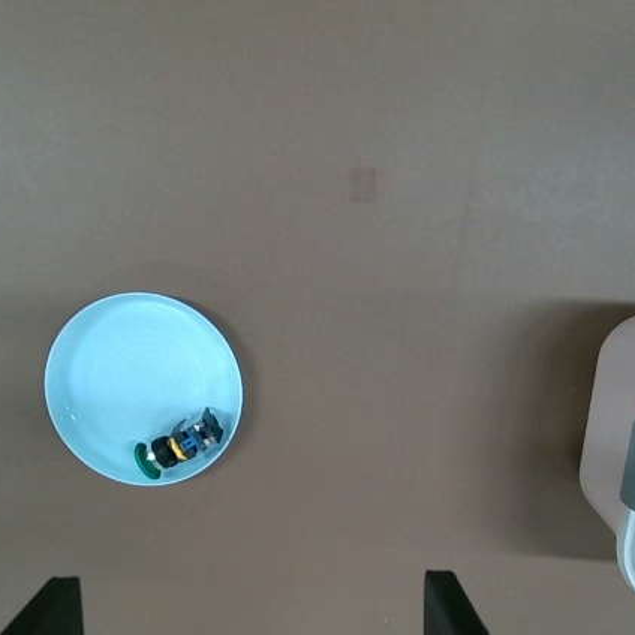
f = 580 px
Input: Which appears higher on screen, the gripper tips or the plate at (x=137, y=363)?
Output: The plate at (x=137, y=363).
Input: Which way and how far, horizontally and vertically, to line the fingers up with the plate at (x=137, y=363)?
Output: Left by 138 mm and up by 31 mm.
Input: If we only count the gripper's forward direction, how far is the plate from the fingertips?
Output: 388 mm.
